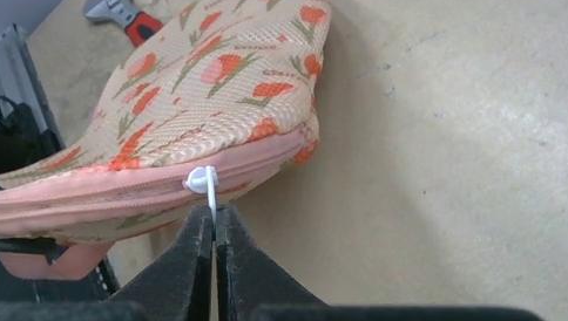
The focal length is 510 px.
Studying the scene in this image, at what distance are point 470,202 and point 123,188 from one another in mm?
192

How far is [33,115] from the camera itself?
1.743ft

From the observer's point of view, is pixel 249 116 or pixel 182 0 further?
pixel 182 0

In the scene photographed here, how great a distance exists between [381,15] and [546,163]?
0.15 metres

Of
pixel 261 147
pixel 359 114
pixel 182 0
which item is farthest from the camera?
pixel 182 0

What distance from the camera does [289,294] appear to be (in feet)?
0.27

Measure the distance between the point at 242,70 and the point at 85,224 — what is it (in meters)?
0.11

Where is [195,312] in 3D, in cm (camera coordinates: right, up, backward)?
(-1.3, -2.2, -7.1)

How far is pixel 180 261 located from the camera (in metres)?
0.10

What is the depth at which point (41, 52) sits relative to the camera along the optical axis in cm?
60.0

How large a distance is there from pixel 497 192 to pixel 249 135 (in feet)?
0.53

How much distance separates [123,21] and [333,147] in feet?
0.99

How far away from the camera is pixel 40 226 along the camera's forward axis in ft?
0.52

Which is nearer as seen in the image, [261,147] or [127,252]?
[261,147]

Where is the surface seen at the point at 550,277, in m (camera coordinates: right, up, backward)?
(0.119, -0.053, -0.244)

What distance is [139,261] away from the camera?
1.226ft

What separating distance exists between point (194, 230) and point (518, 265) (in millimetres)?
191

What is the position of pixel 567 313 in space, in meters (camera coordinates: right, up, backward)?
(0.121, -0.066, -0.235)

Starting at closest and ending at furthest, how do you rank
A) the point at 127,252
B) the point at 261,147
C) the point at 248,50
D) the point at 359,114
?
the point at 261,147
the point at 248,50
the point at 359,114
the point at 127,252

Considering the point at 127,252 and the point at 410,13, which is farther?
the point at 127,252

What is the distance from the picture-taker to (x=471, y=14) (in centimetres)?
32.8

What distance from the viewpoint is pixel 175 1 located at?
499mm

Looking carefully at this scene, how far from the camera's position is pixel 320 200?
318 millimetres
